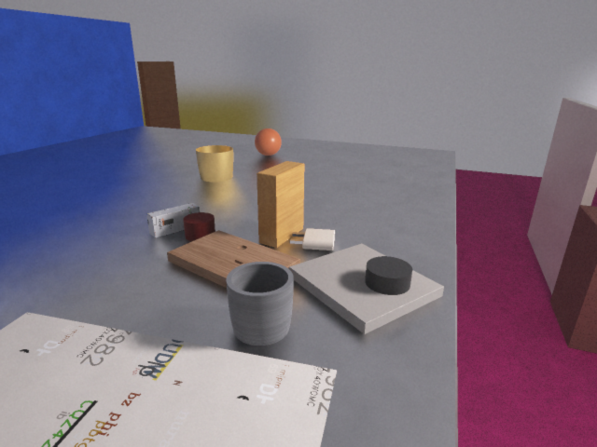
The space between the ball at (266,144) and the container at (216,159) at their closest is 15.4 cm.
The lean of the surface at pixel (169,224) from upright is 0°.
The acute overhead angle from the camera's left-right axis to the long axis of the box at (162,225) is 42°.
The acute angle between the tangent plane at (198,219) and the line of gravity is 89°.
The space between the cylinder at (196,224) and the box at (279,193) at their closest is 6.5 cm.
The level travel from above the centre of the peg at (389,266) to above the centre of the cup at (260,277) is 13.9 cm.
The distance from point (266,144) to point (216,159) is 22.0 cm.
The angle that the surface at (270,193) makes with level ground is 90°.
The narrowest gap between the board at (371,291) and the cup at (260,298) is 4.3 cm.
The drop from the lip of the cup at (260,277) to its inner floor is 4.8 cm.
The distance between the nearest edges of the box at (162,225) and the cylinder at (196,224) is 1.1 cm.
